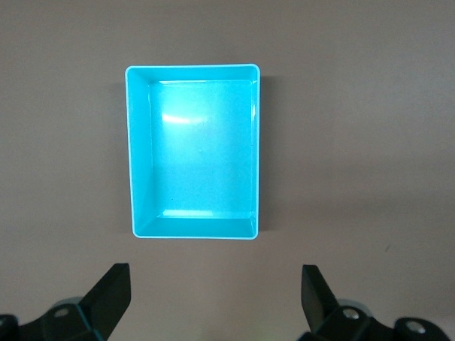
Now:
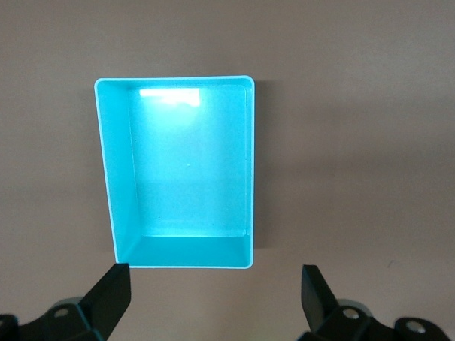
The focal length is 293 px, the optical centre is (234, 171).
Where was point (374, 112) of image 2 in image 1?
[366, 104]
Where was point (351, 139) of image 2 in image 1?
[347, 128]
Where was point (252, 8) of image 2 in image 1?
[258, 16]
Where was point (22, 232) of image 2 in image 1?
[46, 212]
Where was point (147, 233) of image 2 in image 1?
[161, 215]
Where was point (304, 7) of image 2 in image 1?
[303, 15]
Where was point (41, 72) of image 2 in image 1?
[78, 68]
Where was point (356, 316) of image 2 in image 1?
on the gripper
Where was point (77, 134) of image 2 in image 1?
[104, 122]
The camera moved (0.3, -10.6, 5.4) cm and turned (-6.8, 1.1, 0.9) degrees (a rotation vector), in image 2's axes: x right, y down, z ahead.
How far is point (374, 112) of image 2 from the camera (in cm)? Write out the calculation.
Match in image 1: (366, 104)
Lens distortion: small
Corrected for the turn = (366, 104) rotated by (6.8, -1.1, -0.9) degrees = (362, 65)
Shift in y = 65 - 112 = -47 px
Pixels from centre = 65 - 171 = -106 px
Depth = (focal length * move down - pixels from centre * move ahead) / shift = (293 * (-10.6) - (-106) * 5.4) / (-47) = (-3105.8 - (-572.4)) / (-47) = -2533.4 / (-47) = 53.9 cm
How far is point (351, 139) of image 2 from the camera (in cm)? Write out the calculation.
Match in image 1: (347, 128)
Lens distortion: small
Corrected for the turn = (347, 128) rotated by (6.8, -1.1, -0.9) degrees = (342, 90)
Shift in y = 90 - 139 = -49 px
Pixels from centre = 90 - 171 = -81 px
Depth = (focal length * move down - pixels from centre * move ahead) / shift = (293 * (-10.6) - (-81) * 5.4) / (-49) = (-3105.8 - (-437.4)) / (-49) = -2668.4 / (-49) = 54.5 cm
